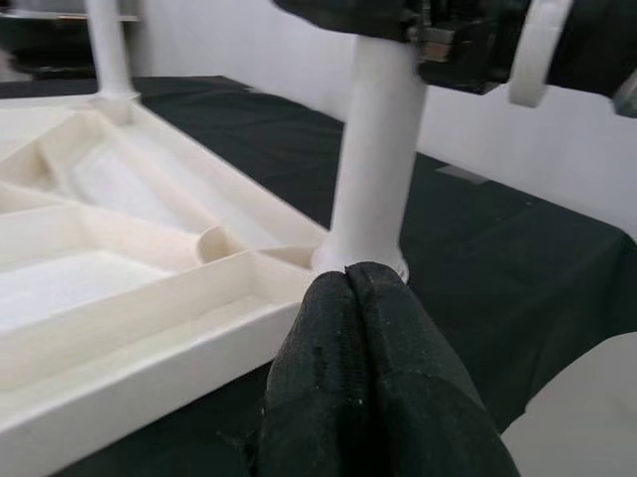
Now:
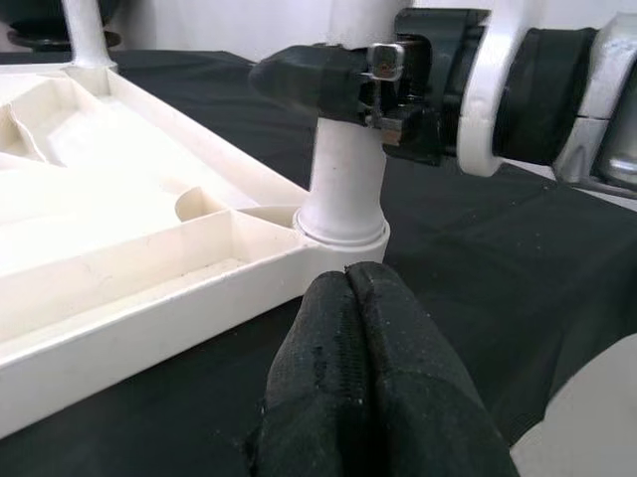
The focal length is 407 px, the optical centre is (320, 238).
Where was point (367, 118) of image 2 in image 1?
moved
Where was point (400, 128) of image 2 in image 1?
moved
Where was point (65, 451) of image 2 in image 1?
out of view
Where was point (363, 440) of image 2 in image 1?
on the gripper
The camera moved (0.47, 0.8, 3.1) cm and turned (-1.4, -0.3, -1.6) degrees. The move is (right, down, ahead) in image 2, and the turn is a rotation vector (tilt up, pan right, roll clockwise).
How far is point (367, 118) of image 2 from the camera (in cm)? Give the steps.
Same point in image 1: it moved, so can't triangulate
Depth: about 16.6 cm
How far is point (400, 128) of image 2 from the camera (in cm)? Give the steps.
Same point in image 1: it moved, so can't triangulate
Depth: about 15.8 cm
